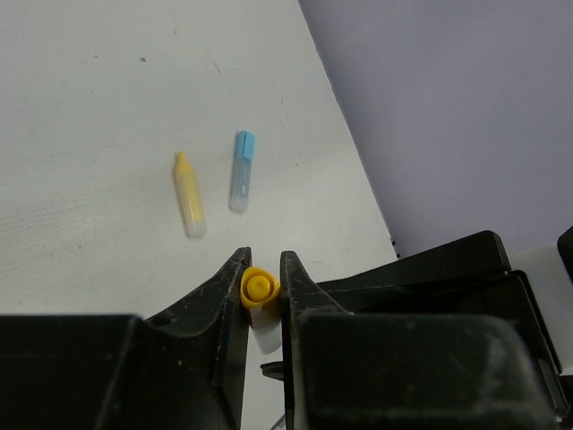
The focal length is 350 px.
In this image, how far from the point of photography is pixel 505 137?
1.945ft

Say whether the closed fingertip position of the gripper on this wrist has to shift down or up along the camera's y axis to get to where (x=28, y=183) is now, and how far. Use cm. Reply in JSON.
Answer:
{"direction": "up", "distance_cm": 4.9}

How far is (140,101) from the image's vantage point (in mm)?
409

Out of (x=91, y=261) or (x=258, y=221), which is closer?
(x=91, y=261)

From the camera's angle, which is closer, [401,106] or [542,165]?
[542,165]

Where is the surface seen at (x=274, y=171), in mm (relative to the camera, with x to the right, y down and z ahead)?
(-8, -71, 537)

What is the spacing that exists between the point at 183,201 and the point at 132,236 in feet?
0.235

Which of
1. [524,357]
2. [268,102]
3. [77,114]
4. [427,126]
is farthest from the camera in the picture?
[427,126]

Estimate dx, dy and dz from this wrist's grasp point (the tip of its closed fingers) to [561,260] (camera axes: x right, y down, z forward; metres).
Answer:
(0.136, 0.003, 0.011)

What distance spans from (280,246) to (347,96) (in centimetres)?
40.3

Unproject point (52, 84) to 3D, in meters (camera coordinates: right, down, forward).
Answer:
(-0.227, -0.133, 0.347)

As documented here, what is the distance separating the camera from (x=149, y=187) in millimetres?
395

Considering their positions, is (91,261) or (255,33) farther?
(255,33)

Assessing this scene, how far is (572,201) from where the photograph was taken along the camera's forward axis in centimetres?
56.4

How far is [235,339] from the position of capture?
0.093 m

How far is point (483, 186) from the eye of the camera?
637 millimetres

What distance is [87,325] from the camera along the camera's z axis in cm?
3.4

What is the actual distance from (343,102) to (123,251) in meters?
0.564

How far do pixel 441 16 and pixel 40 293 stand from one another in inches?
27.53

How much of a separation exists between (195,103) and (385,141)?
1.374 feet

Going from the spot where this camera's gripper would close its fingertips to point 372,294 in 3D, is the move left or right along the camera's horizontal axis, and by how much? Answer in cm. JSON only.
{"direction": "right", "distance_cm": 5.3}

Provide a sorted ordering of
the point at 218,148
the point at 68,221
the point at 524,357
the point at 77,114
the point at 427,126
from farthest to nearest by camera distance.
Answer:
the point at 427,126 → the point at 218,148 → the point at 77,114 → the point at 68,221 → the point at 524,357

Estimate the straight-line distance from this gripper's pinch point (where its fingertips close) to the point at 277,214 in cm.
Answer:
37.3

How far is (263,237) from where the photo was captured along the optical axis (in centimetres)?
49.4

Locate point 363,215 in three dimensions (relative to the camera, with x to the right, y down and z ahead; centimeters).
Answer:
(16.3, -0.6, 68.0)

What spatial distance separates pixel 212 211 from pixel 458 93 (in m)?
0.484

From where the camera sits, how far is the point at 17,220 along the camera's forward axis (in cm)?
30.5
